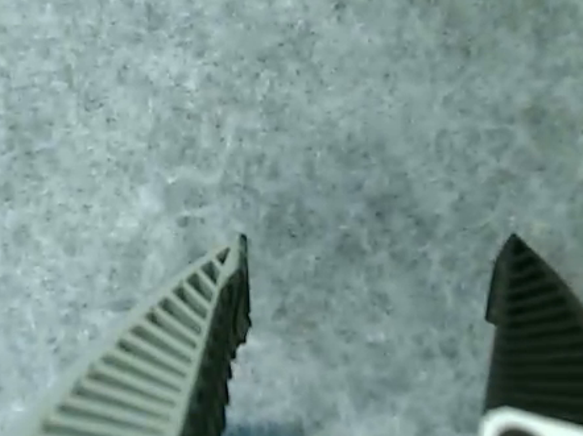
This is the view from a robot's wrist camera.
i need the depth for the spot at [255, 100]
A rough figure will do. Reply in plain English.
Answer: The depth at the spot at [255, 100] is 138 mm.
Say the depth of the spot at [15, 406]. A rough figure will do. Reply in plain English.
Answer: Seen from the camera, the spot at [15, 406] lies at a depth of 150 mm.
Let me know the depth of the spot at [554, 195]. A rough figure will do. Reply in plain English.
Answer: In camera coordinates, the spot at [554, 195] has a depth of 142 mm.
Any idea how far the spot at [363, 262] is from the spot at [554, 195]? A rough figure will do. Reply in plain English.
Answer: The distance from the spot at [363, 262] to the spot at [554, 195] is 49 mm.
I want to know how far the spot at [363, 262] is from the camera. A rough figure will do. Reply in plain English.
Answer: The depth of the spot at [363, 262] is 144 mm.
Judging from the image, how far is the spot at [166, 156] from the spot at [255, 100]? A rough figure will do. Reply in plain English.
Answer: The segment joining the spot at [166, 156] and the spot at [255, 100] has a length of 25 mm.
What is the direct line distance between the spot at [347, 287] and the spot at [15, 406]? A rough figure will do. Reply in plain English.
Answer: A string stretched from the spot at [347, 287] to the spot at [15, 406] would measure 85 mm.
